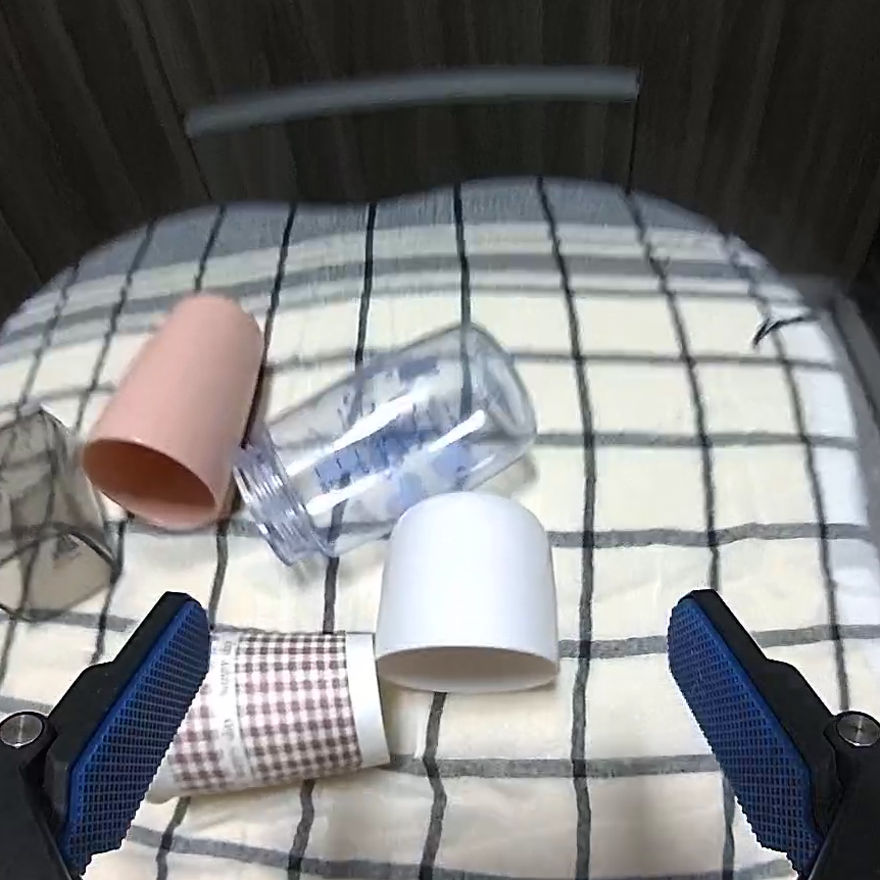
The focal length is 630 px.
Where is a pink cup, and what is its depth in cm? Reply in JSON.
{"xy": [182, 413], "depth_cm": 26.5}
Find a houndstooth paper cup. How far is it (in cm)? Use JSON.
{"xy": [284, 709], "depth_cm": 19.4}
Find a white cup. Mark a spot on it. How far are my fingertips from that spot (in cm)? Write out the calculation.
Where the fingertips would meet: at (443, 600), depth ≈ 12.9 cm
White cup: at (466, 607), depth ≈ 20.0 cm
Ahead = object depth - fingertip depth = 20.0 - 12.9 = 7.1 cm
Right of the fingertips ≈ 0.8 cm
Down from the fingertips ≈ 2.2 cm
Distance = sqrt(ahead^2 + right^2 + down^2) = sqrt(7.1^2 + 0.8^2 + 2.2^2) = 7.5 cm
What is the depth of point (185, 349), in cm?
28.8
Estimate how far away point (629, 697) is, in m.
0.234
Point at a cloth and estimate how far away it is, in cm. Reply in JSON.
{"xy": [550, 870], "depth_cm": 19.5}
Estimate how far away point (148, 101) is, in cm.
69.5
